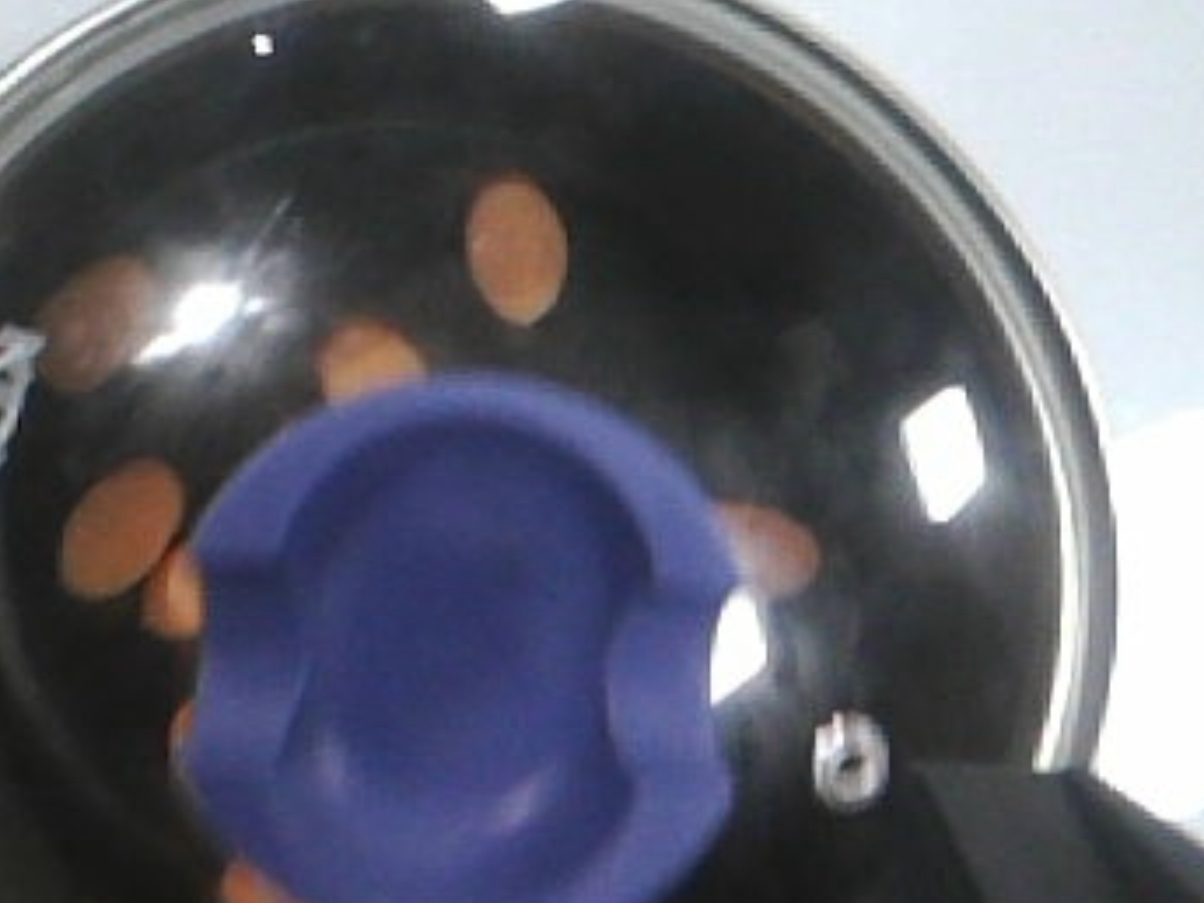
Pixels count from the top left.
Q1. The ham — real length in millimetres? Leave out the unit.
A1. 26

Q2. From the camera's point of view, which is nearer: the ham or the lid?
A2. lid

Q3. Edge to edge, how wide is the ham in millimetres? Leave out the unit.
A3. 18

